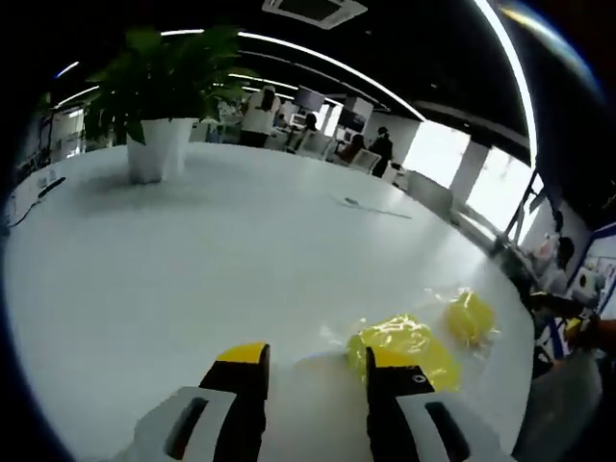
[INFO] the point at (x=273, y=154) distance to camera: 776 mm.
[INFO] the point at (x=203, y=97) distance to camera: 250 mm.
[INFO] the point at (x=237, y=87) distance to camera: 324 mm.
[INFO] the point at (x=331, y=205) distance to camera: 444 mm.
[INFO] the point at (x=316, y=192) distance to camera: 487 mm.
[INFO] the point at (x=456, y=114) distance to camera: 2869 mm.
